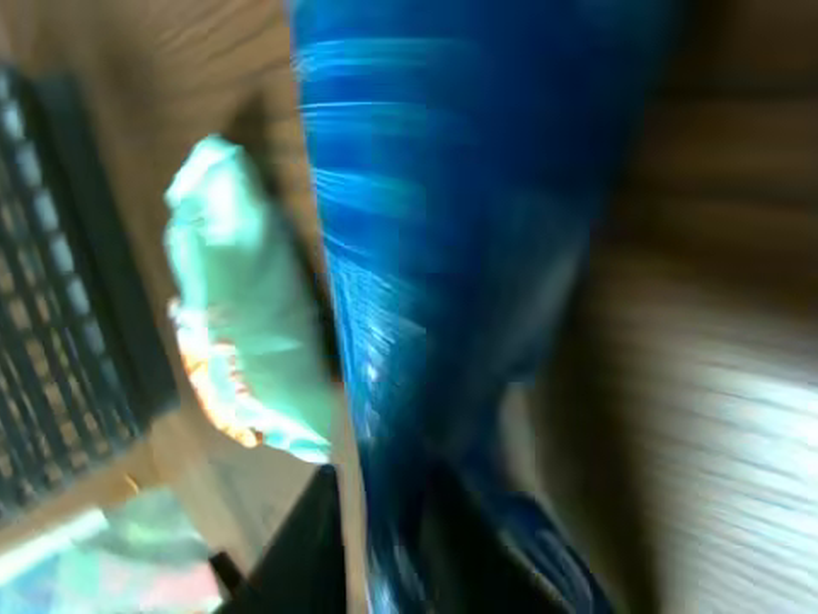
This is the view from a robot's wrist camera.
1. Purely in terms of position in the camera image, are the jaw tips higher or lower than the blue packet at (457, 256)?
lower
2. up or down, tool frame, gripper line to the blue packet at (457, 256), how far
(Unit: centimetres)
up: 4.3
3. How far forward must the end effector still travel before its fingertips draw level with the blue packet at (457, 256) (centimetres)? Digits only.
0.7
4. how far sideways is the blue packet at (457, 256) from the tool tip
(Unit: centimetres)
right: 1.4
